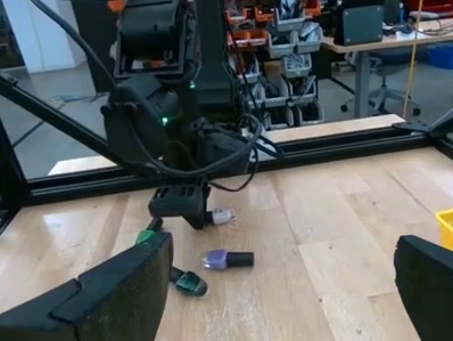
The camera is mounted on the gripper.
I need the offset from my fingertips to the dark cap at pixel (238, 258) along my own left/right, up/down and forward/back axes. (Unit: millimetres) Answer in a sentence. Head 18 millimetres left, 172 millimetres down and 269 millimetres forward.
